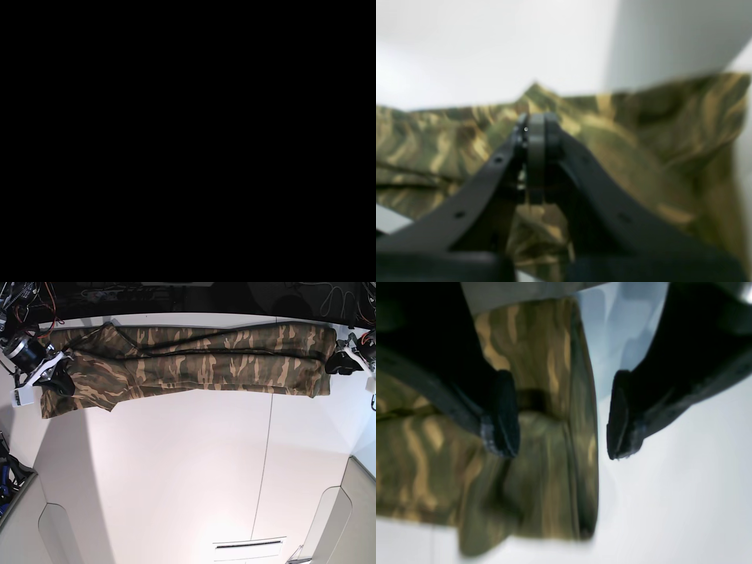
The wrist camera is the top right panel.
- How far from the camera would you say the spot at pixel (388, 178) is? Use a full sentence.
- Relative to the camera, the spot at pixel (388, 178) sits at a depth of 10.2 inches.
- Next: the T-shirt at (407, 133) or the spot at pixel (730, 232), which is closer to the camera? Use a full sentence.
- Between the spot at pixel (730, 232) and the T-shirt at (407, 133), the nearer to the camera turns out to be the spot at pixel (730, 232).
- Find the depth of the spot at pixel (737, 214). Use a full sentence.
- Along the camera's viewing axis, the spot at pixel (737, 214) is 7.3 inches out.
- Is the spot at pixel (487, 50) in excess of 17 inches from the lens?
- no
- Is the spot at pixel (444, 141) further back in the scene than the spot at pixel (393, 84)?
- no
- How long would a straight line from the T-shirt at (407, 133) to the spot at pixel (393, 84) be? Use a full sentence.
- Measured point to point, the T-shirt at (407, 133) and the spot at pixel (393, 84) are 4.0 inches apart.
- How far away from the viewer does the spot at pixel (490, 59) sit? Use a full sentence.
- The z-distance from the camera to the spot at pixel (490, 59) is 10.9 inches.
